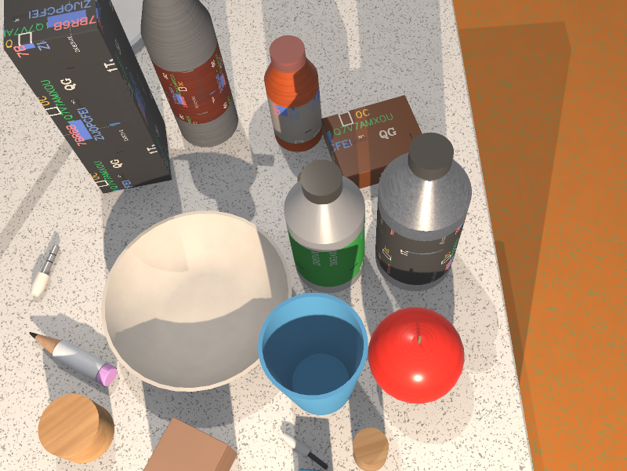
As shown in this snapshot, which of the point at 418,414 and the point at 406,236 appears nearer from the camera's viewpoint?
the point at 406,236

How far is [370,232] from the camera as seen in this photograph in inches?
24.69

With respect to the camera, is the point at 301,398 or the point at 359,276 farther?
the point at 359,276

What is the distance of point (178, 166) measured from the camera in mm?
672

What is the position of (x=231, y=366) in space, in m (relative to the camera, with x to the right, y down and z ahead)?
(-0.068, 0.108, 0.563)

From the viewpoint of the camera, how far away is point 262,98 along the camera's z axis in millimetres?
702

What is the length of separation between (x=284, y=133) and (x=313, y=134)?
0.029 metres

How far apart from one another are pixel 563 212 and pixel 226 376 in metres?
1.317

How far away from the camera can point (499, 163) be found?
68.24 inches

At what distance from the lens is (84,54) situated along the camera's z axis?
497 millimetres

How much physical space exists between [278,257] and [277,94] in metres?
0.143

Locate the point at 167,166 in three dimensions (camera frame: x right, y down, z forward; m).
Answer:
(-0.140, -0.066, 0.653)

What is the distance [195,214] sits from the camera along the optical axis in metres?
0.604

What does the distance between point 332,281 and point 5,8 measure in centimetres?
32.6

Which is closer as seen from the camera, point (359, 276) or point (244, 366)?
point (244, 366)

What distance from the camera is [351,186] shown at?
519mm

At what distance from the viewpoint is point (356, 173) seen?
2.042ft

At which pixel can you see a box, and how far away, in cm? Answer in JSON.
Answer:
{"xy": [90, 87], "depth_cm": 52.9}

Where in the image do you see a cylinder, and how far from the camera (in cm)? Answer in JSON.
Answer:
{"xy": [370, 449], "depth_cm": 50.4}
